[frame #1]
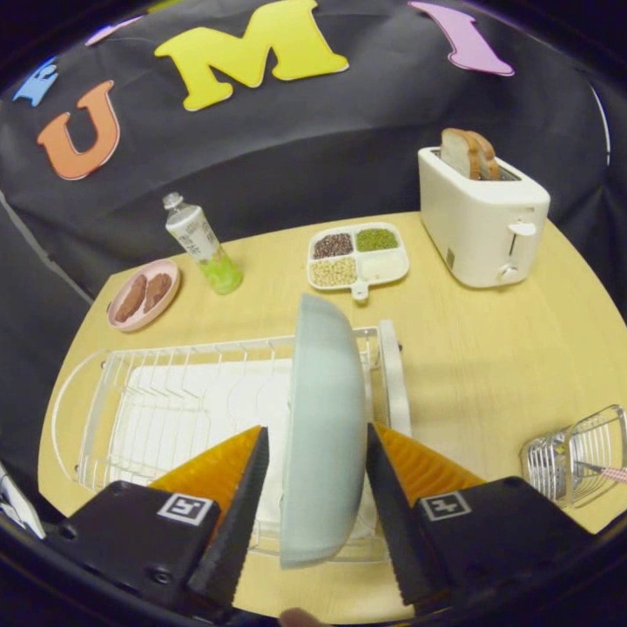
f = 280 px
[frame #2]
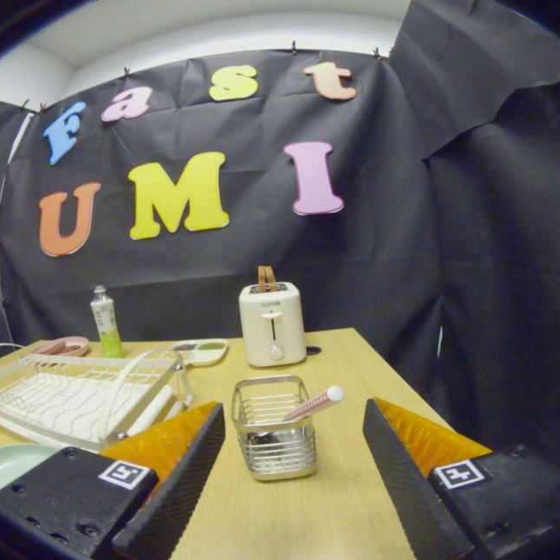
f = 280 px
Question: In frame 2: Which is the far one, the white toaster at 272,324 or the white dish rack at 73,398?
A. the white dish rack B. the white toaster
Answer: B

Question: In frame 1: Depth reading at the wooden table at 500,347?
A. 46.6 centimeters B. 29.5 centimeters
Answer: B

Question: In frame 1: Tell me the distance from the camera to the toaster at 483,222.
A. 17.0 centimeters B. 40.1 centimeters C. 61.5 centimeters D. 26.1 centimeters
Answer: D

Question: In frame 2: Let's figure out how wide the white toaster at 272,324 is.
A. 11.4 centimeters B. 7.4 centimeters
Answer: A

